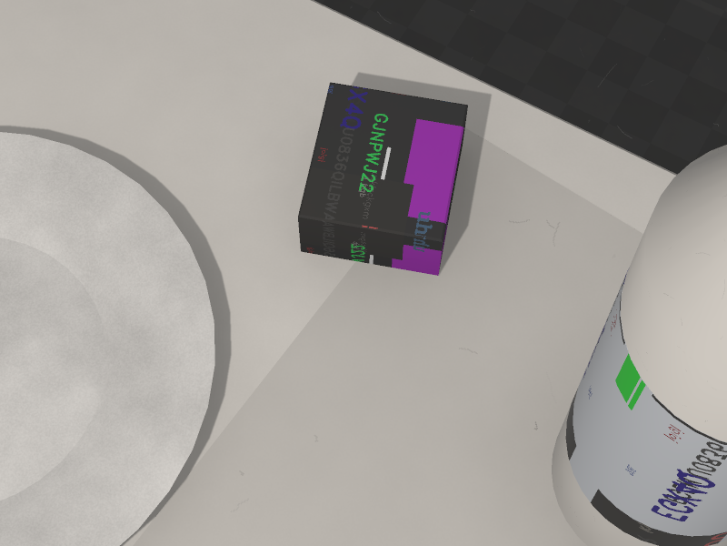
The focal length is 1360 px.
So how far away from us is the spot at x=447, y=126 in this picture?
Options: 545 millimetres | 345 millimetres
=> 545 millimetres
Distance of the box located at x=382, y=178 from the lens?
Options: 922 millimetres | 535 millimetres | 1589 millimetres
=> 535 millimetres
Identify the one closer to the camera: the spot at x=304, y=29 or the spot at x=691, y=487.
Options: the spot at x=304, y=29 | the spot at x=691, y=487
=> the spot at x=691, y=487
